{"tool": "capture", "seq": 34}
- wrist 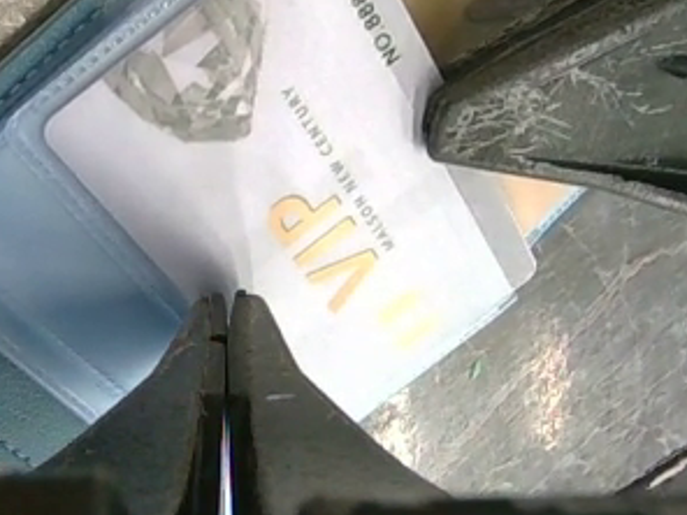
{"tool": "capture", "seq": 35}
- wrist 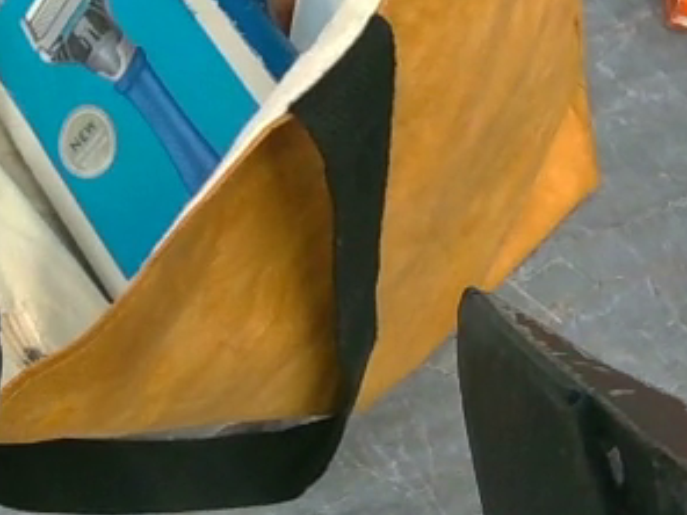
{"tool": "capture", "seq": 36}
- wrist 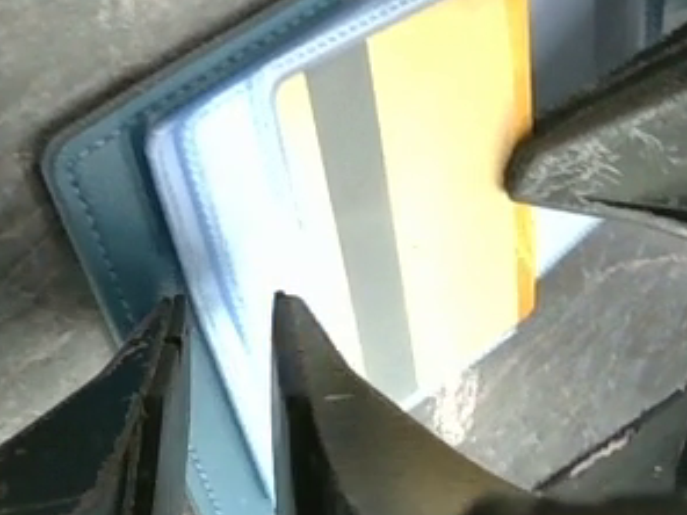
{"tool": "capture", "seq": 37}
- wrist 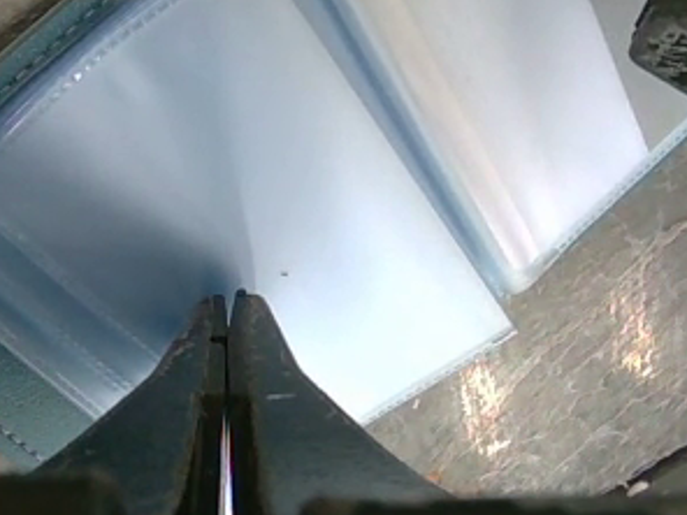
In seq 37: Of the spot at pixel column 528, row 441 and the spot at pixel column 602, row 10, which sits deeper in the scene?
spot at pixel column 528, row 441
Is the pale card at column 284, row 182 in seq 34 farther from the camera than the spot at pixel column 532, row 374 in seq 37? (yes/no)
No
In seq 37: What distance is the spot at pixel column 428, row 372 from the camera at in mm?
186
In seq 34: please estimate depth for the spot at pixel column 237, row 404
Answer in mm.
100
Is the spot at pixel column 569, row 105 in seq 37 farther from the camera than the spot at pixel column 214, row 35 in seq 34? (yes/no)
Yes
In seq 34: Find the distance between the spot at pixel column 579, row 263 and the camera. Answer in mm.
215
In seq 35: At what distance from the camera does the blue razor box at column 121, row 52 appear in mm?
330
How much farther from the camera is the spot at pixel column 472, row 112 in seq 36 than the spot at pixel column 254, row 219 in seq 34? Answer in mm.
31
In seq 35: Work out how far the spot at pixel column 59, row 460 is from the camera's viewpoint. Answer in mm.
359
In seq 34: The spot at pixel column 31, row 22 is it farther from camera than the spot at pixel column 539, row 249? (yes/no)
No
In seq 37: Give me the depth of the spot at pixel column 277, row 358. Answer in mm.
115
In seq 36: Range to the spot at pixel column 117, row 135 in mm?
131
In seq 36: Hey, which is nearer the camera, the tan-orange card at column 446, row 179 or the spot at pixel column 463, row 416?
tan-orange card at column 446, row 179
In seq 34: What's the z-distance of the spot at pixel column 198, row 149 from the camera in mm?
135
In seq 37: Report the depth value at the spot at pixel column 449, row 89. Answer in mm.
156
